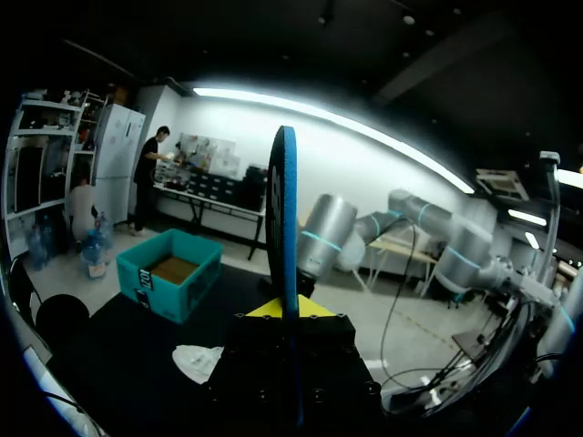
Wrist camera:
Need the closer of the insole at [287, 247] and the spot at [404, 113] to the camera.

The insole at [287, 247]

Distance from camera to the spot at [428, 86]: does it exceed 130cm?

Yes

